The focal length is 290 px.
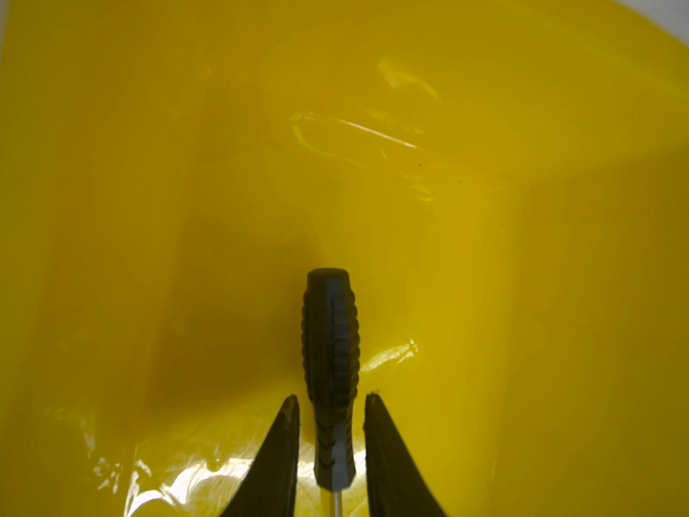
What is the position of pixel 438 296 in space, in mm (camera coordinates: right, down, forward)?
(43, 16, 136)

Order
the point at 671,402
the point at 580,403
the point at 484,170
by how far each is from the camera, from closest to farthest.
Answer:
1. the point at 671,402
2. the point at 580,403
3. the point at 484,170

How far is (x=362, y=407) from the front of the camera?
12.8cm

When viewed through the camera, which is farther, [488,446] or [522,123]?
[488,446]

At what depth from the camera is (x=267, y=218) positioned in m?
0.112

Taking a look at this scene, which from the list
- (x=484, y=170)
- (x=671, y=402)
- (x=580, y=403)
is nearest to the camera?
(x=671, y=402)

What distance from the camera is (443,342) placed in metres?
0.137

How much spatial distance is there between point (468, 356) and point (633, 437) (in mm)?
55

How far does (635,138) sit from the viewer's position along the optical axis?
3.72 inches

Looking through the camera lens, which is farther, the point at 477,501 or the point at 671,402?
the point at 477,501

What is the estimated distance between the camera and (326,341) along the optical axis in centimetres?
8.8

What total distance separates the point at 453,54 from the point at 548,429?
0.444 ft

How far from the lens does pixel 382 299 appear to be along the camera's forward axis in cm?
12.9

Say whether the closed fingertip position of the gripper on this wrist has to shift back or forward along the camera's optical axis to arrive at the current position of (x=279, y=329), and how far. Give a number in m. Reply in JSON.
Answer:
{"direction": "forward", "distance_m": 0.021}

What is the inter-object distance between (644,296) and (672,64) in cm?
6.4

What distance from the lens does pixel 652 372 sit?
0.096m

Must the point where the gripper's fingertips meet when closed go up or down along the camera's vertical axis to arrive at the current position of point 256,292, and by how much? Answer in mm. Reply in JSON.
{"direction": "up", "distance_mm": 36}

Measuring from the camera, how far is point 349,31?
0.245ft

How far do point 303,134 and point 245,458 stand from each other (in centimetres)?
12.1

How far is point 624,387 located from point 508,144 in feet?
0.286

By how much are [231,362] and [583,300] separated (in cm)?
13.7

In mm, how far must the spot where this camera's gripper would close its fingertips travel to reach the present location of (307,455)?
40

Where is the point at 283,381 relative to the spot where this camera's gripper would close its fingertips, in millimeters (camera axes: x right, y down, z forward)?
(-21, -2, 23)

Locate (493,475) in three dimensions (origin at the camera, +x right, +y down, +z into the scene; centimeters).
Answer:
(7.1, 9.6, 14.3)

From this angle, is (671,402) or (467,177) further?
(467,177)

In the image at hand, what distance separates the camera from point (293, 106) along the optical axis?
0.110m

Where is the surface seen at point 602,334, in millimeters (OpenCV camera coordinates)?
(92, 25, 108)
